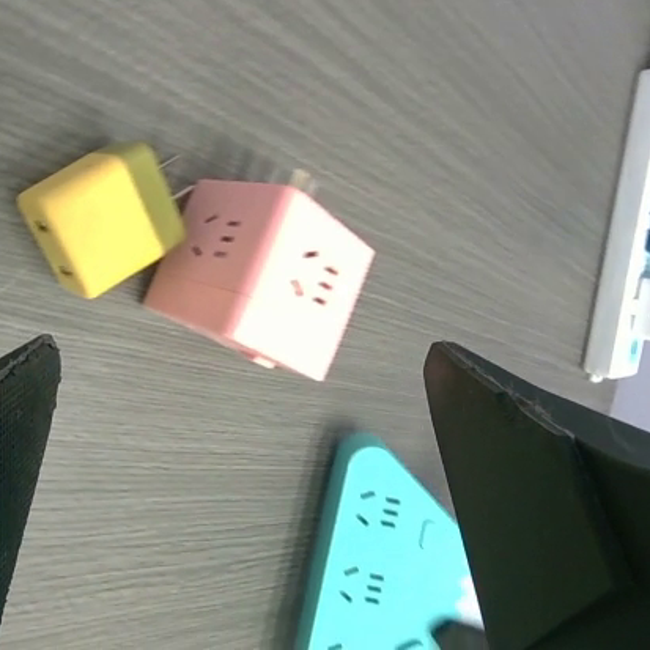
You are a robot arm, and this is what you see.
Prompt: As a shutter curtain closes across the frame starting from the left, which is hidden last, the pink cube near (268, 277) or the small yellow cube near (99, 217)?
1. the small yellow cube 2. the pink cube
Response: 2

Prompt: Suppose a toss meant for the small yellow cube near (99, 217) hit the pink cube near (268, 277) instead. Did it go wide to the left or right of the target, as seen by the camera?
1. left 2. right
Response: 2

